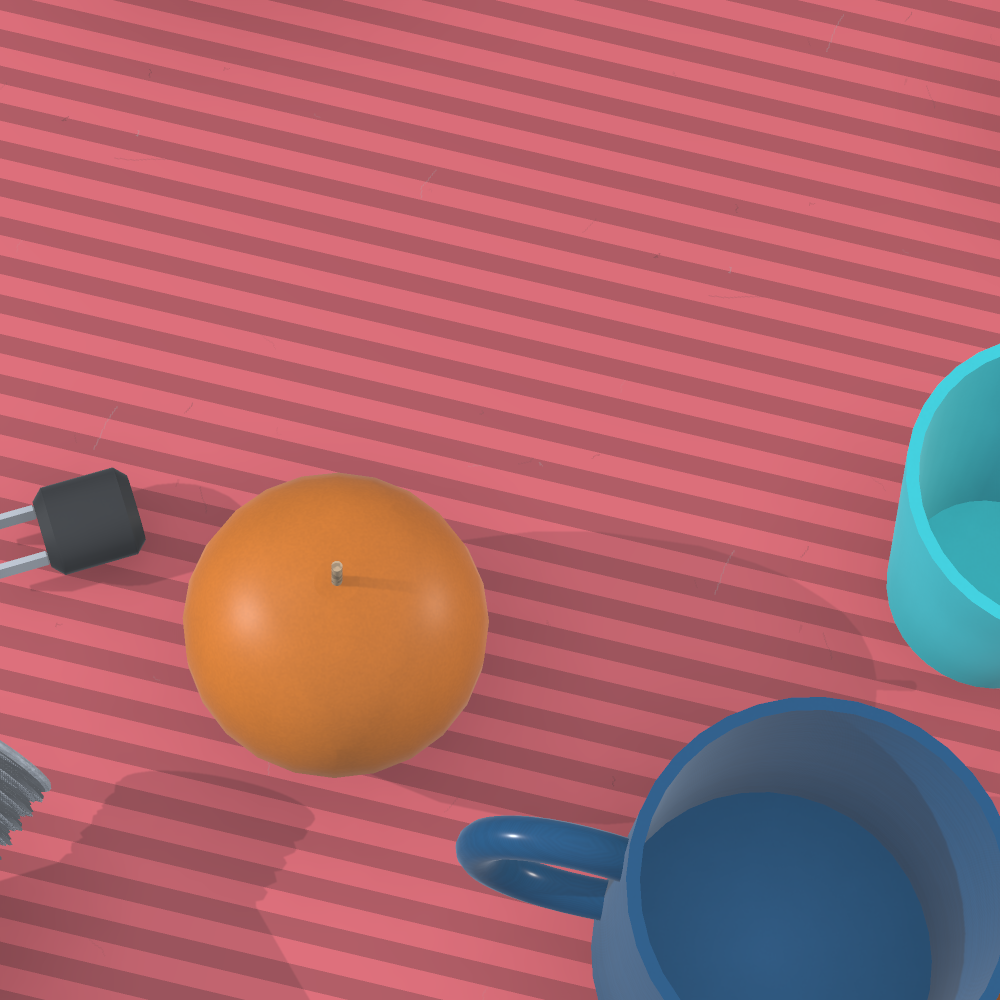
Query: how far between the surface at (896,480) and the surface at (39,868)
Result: Estimated: 24.0 centimeters.
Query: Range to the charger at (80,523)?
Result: Maybe 63.7 centimeters.
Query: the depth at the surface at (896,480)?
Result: About 67.5 centimeters from the camera.
